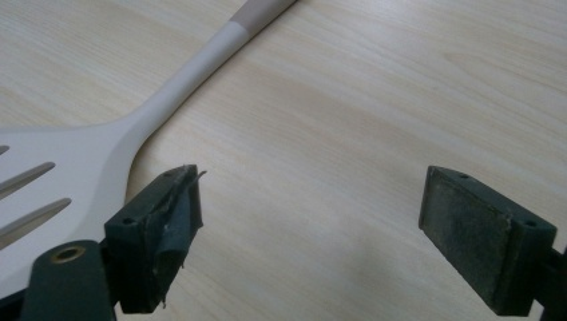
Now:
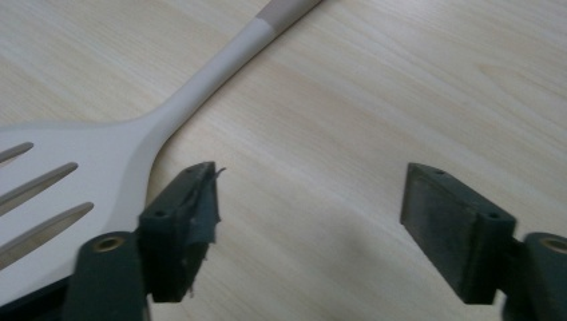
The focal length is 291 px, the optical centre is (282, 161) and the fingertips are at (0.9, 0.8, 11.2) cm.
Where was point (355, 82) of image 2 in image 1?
[328, 75]
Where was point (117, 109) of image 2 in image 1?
[95, 114]
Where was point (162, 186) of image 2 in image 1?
[142, 185]
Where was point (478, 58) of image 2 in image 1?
[442, 47]
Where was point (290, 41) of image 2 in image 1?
[264, 42]
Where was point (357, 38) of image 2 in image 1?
[328, 36]
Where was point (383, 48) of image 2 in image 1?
[353, 44]
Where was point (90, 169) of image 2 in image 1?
[67, 168]
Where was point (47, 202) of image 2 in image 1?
[22, 200]
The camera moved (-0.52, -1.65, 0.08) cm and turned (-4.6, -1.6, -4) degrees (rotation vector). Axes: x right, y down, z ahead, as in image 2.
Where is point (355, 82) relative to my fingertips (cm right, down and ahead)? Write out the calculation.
Match in image 1: (328, 75)
Lens distortion: small
Corrected for the turn = (328, 75) rotated by (4.6, 1.6, 4) degrees = (345, 52)
Disparity in y = 52 − 82 = -30 px
Pixels from centre = 52 − 161 = -109 px
Depth = (focal length × move down − pixels from centre × move ahead) / disparity = (291 × (-1.65) − (-109) × 0.08) / (-30) = (-480.15 − (-8.72)) / (-30) = -471.43 / (-30) = 15.7 cm
Right of the camera = (x − centre x) × depth / focal length = (355 − 282) × 15.7 / 291 = 3.9 cm
Down from the camera = (y − centre y) × depth / focal length = (82 − 161) × 15.7 / 291 = -4.3 cm
Offset = (right, down, depth) − fingertips = (3.9, -4.3, 15.7) − (0.9, 0.8, 11.2) = (3.0, -5.1, 4.5) cm
If I closed now, would that point be between the fingertips? no
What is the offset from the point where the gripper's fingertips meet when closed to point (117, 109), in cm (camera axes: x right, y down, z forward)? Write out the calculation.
Match in image 1: (95, 114)
Lens distortion: small
Corrected for the turn = (95, 114) rotated by (4.6, 1.6, 4) degrees = (108, 78)
Disparity in y = 78 − 109 = -31 px
Pixels from centre = 78 − 161 = -83 px
Depth = (focal length × move down − pixels from centre × move ahead) / disparity = (291 × (-1.65) − (-83) × 0.08) / (-31) = (-480.15 − (-6.64)) / (-31) = -473.51 / (-31) = 15.3 cm
Right of the camera = (x − centre x) × depth / focal length = (117 − 282) × 15.3 / 291 = -8.7 cm
Down from the camera = (y − centre y) × depth / focal length = (109 − 161) × 15.3 / 291 = -2.7 cm
Offset = (right, down, depth) − fingertips = (-8.7, -2.7, 15.3) − (0.9, 0.8, 11.2) = (-9.6, -3.5, 4.1) cm
If I closed now, would that point be between the fingertips? no
